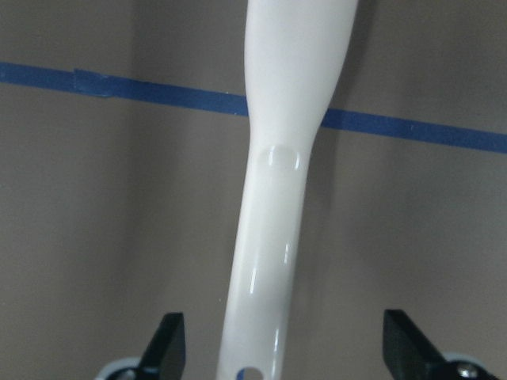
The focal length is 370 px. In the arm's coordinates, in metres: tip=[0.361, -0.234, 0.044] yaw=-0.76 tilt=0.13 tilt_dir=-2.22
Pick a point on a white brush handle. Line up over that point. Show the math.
White brush handle: pixel (296, 43)
Spot straight below the gripper: (283, 324)
Offset right in the picture ≈ 0.004 m
Offset up in the picture ≈ 0.114 m
Picture right, in the arm's axes = (cos(yaw), sin(yaw)) = (cos(-0.76), sin(-0.76)) = (0.725, -0.689)
Picture up, in the arm's axes = (-sin(yaw), cos(yaw)) = (0.689, 0.725)
Move = offset right × picture right + offset up × picture up = 0.004 × (0.725, -0.689) + 0.114 × (0.689, 0.725) = (0.081, 0.080) m
Goal = tip + move = (0.361, -0.234) + (0.081, 0.080) = (0.442, -0.154) m
Length of the move = √(0.081² + 0.080²) = 0.114 m
Already lined up (within 0.02 m)? 0.114 ≥ 0.02, so no
